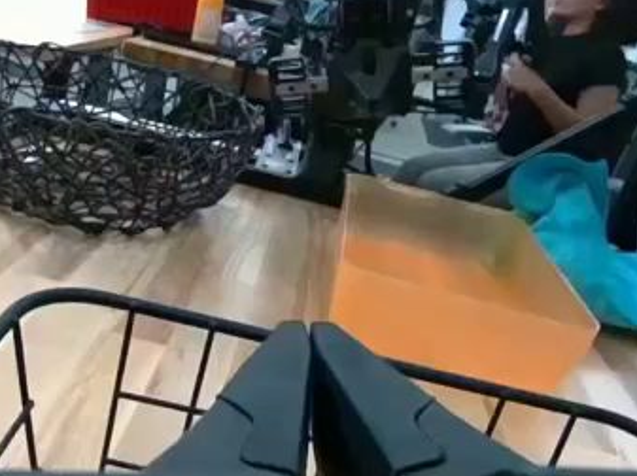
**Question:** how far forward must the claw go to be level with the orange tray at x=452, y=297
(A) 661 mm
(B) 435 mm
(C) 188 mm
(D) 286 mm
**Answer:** (D)

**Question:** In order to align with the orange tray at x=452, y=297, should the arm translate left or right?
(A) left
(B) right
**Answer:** (B)

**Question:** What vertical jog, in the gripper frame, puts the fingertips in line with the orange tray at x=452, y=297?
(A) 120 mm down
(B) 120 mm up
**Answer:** (A)

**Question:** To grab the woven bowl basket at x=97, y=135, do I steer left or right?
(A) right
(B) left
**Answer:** (B)

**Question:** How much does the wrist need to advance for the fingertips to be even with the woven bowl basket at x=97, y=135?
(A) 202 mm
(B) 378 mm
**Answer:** (B)

